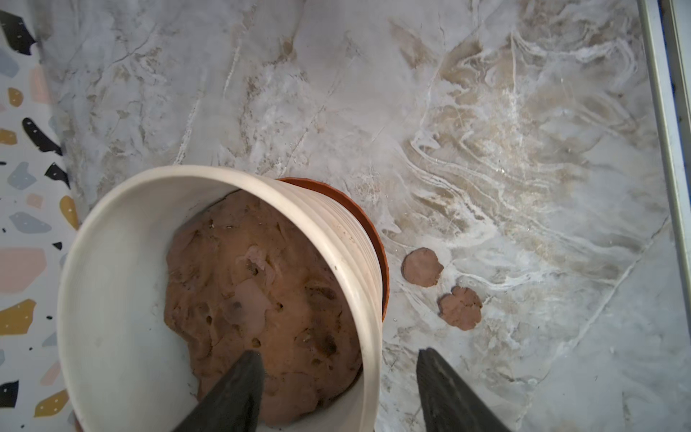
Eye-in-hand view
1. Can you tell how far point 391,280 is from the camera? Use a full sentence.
Point 391,280 lies at roughly 0.277 m from the camera.
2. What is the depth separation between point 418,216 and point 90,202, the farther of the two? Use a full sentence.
Along the viewing axis, point 90,202 lies beyond point 418,216 by 0.093 m.
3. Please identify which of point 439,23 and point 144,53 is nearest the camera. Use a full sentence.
Of point 439,23 and point 144,53, the shallower in depth is point 439,23.
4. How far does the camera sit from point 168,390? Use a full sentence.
In this image, the depth of point 168,390 is roughly 0.192 m.
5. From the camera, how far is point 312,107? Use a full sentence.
Point 312,107 lies at roughly 0.284 m from the camera.
